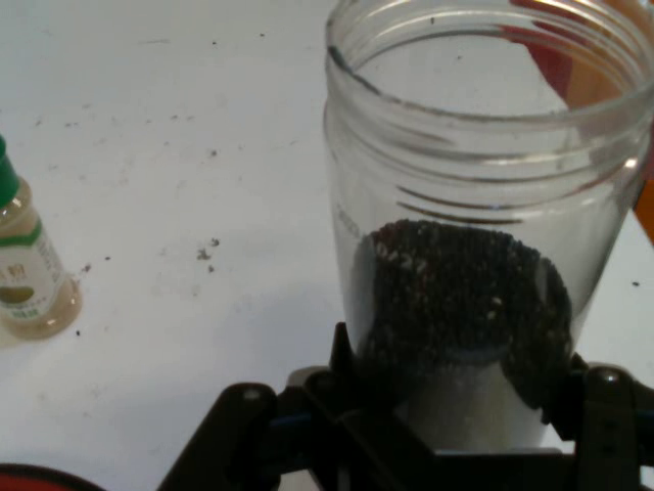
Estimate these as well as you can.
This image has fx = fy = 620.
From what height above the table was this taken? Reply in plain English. The lens's height over the table is 240 mm.
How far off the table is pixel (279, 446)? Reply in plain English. Pixel (279, 446) is 118 mm above the table.
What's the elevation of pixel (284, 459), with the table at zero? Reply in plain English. Pixel (284, 459) is 115 mm above the table.
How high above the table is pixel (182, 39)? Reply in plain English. Pixel (182, 39) is 0 mm above the table.
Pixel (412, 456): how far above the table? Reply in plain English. Measured up from the table, pixel (412, 456) is at 144 mm.
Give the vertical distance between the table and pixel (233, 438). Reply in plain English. Pixel (233, 438) is 134 mm above the table.
